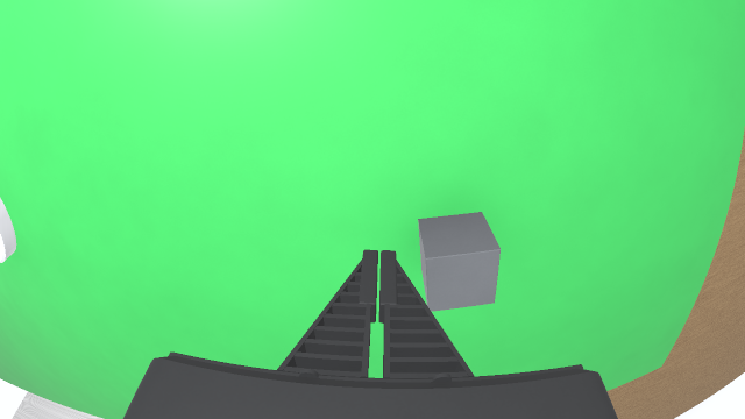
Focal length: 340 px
how much further forward from fingertips to the surface at (x=448, y=200)
A) 1.8 centimeters B) 1.0 centimeters C) 3.1 centimeters
Answer:
C
how much further forward from fingertips to the surface at (x=132, y=219)
A) 5.8 centimeters B) 1.3 centimeters C) 2.7 centimeters
Answer:
C
how much further forward from fingertips to the surface at (x=253, y=193)
A) 2.9 centimeters B) 5.2 centimeters C) 1.6 centimeters
Answer:
A
Can you tell me the distance from the gripper's fingers to the cube?
A) 1.6 centimeters B) 1.1 centimeters C) 3.4 centimeters D) 2.4 centimeters
Answer:
C
